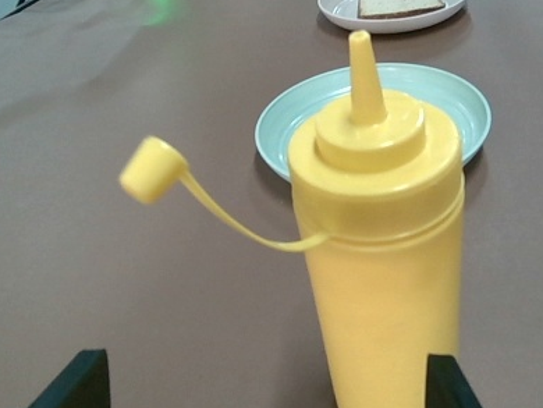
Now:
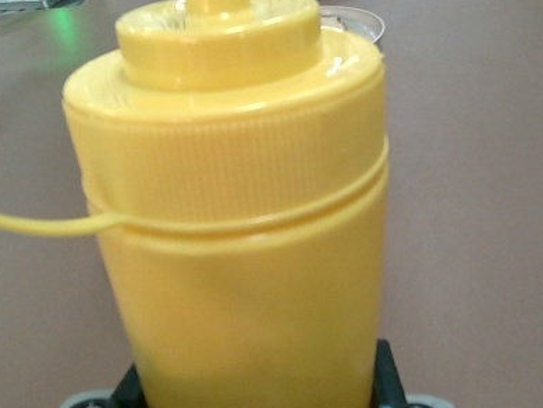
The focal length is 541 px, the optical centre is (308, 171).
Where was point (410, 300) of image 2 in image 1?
[512, 206]
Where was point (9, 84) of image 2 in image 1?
[130, 37]
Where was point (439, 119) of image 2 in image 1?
[525, 67]
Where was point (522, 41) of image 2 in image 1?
out of view
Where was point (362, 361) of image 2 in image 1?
moved
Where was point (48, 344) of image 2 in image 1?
[225, 234]
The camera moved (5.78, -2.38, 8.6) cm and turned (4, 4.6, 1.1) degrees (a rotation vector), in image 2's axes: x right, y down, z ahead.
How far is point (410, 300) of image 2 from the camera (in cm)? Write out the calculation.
Match in image 1: (512, 206)
Lens distortion: small
Corrected for the turn = (512, 206) rotated by (-4, -4.6, -1.1) degrees = (466, 239)
Parallax in y = 239 - 300 = -61 px
Pixels from centre = 239 - 171 = 68 px
Depth = (focal length × move down - pixels from centre × move ahead) / parallax = (541 × (-2.38) - 68 × 8.6) / (-61) = (-1287.58 - 584.8) / (-61) = -1872.38 / (-61) = 30.7 cm
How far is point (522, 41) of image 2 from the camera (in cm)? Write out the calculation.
Match in image 1: out of view, so can't triangulate
Depth ≈ 60.4 cm
